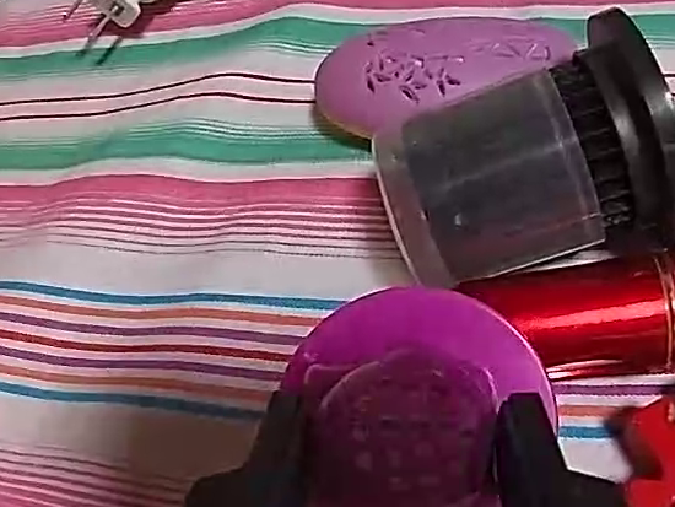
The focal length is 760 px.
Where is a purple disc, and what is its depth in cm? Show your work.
Pixel: (389, 73)
Edge pixels: (317, 105), (530, 19)
Size in pixels = sqrt((530 - 317)**2 + (105 - 19)**2) = 230 px
Physical size ~ 6.5 cm
Distance = focal length * physical size / size in pixels = 760 * 6.5 / 230 = 21.5 cm
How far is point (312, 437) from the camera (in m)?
0.114
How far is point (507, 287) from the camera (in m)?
0.165
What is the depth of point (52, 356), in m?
0.195
